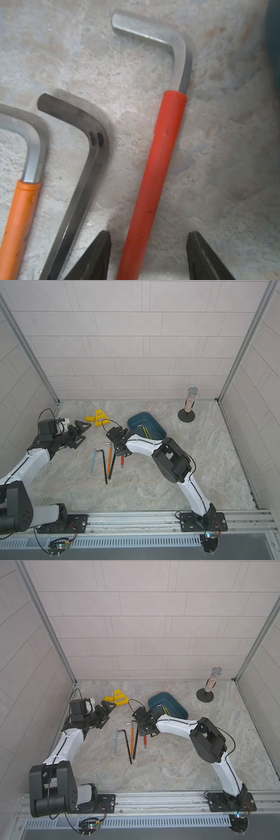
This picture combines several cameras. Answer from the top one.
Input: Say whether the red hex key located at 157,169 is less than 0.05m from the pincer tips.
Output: yes
